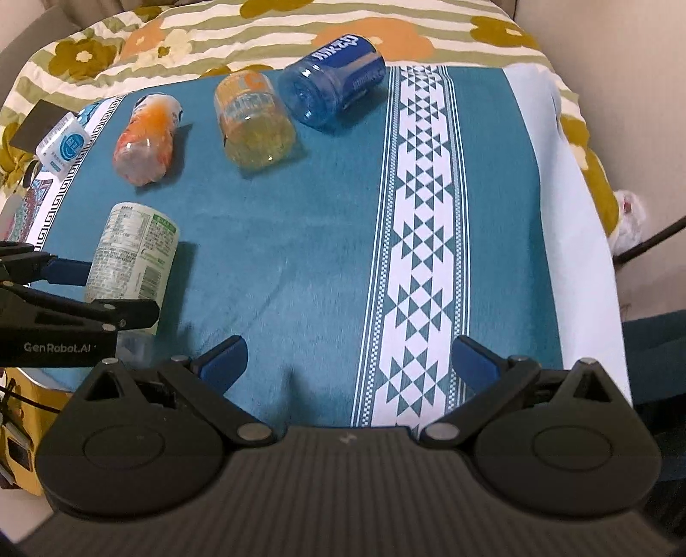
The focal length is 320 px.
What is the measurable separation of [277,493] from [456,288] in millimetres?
190

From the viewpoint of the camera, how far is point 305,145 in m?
0.265

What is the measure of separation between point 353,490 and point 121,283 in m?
0.187

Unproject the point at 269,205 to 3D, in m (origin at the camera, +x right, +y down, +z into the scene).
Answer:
(-0.061, -0.049, 0.244)

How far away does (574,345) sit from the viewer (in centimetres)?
14.4

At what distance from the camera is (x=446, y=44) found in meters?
0.603

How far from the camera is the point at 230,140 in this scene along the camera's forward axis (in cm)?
21.7

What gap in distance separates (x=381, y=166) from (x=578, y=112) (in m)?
0.504

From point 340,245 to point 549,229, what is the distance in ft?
0.485

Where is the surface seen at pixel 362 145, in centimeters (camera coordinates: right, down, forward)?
(1.3, -10.4, 26.2)

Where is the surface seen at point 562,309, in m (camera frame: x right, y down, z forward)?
(0.127, 0.025, 0.157)

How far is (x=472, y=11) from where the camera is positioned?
0.693 m

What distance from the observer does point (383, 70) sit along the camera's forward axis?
10.16 inches

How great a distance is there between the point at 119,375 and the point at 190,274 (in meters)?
0.170

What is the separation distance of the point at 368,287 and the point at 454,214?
87 mm

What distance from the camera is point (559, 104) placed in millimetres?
218

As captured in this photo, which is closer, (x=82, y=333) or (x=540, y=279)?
(x=82, y=333)

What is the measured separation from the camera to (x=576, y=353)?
0.141m

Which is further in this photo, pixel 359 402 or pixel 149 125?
pixel 149 125

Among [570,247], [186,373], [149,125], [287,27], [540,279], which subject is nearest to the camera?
[186,373]

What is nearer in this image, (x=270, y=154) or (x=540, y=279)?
(x=540, y=279)

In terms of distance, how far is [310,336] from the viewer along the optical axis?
0.666 ft

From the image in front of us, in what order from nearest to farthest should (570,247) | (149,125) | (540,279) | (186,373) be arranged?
(186,373) → (570,247) → (540,279) → (149,125)
